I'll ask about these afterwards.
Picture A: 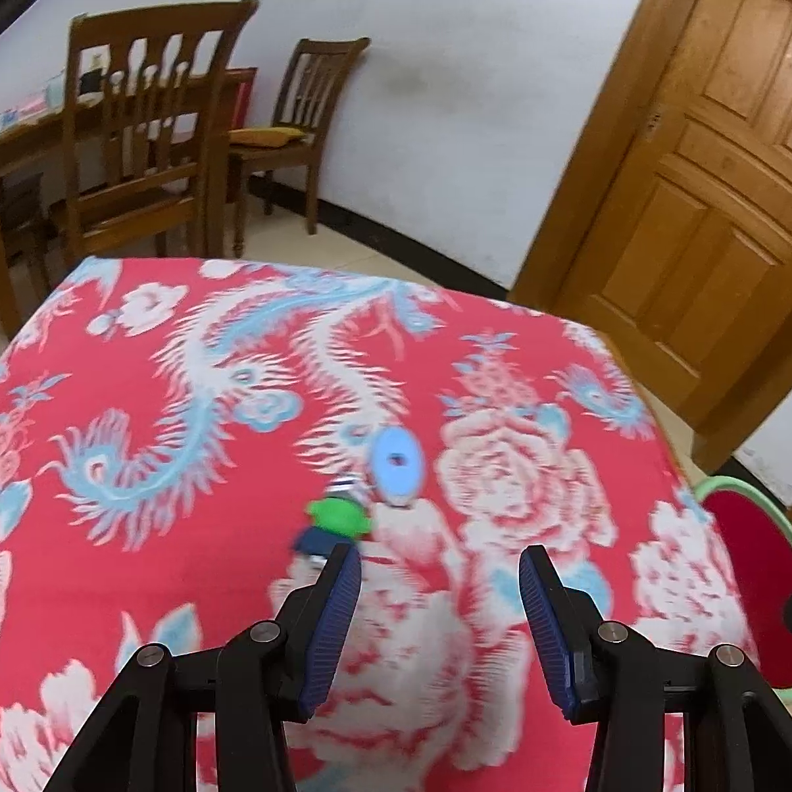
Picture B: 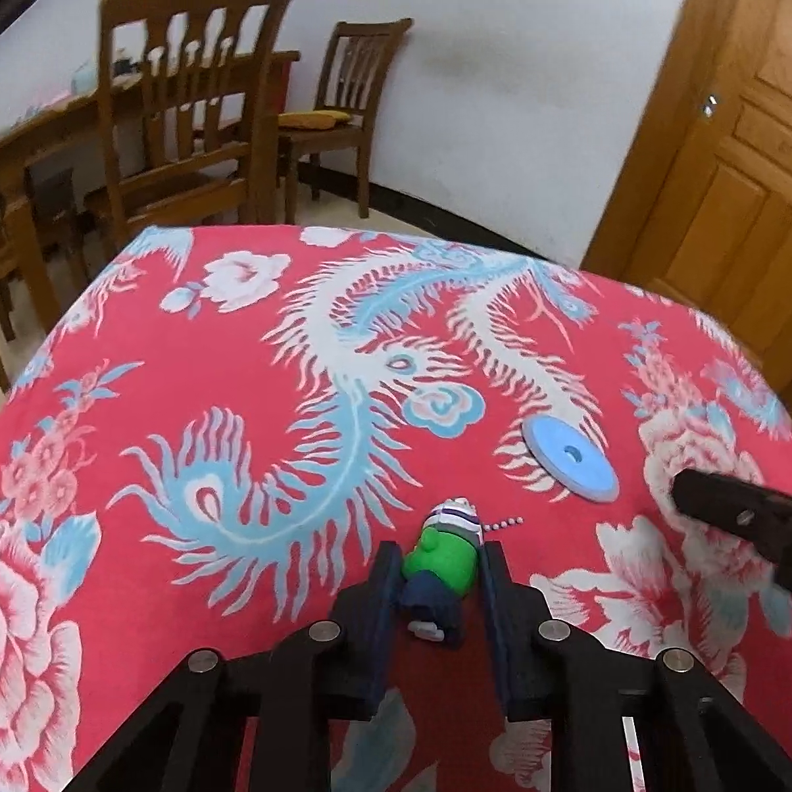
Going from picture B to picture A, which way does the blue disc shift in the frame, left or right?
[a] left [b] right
[a] left
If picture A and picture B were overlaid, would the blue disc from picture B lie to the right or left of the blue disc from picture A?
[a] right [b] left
[a] right
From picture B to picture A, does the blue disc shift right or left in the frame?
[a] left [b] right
[a] left
